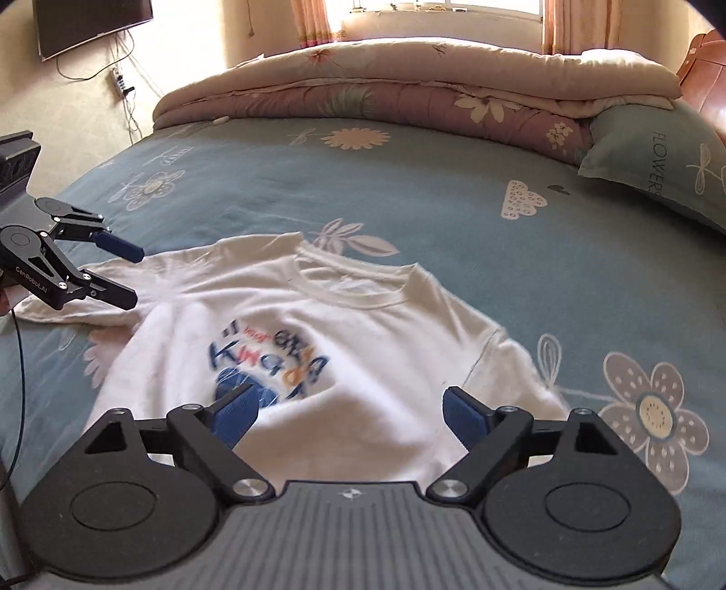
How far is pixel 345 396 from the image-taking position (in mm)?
264

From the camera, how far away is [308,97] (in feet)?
2.611

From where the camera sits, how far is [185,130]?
98.7 centimetres

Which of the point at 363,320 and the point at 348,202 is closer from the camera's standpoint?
the point at 363,320

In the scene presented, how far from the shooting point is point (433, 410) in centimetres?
26.5

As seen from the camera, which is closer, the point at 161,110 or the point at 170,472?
the point at 170,472

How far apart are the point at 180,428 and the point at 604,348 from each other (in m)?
0.382

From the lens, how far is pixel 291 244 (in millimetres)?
433

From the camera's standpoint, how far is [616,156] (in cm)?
41.8

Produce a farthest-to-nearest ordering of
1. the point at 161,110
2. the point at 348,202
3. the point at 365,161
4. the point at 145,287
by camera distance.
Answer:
the point at 161,110 → the point at 365,161 → the point at 348,202 → the point at 145,287

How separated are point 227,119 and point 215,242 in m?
0.751

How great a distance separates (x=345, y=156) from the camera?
625mm

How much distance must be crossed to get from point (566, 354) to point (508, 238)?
186 millimetres

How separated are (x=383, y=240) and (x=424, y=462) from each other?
28.8 centimetres

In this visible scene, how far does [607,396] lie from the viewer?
0.256 m

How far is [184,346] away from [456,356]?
282 mm

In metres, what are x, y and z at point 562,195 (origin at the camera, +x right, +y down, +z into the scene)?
(0.364, -0.202, 0.477)

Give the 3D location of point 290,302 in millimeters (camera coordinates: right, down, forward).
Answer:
(-67, -11, 370)

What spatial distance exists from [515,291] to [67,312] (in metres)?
0.652

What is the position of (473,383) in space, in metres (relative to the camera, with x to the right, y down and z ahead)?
(0.107, 0.062, 0.280)

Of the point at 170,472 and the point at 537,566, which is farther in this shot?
the point at 170,472

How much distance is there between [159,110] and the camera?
1133 millimetres

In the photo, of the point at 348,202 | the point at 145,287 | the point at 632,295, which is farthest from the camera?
the point at 348,202
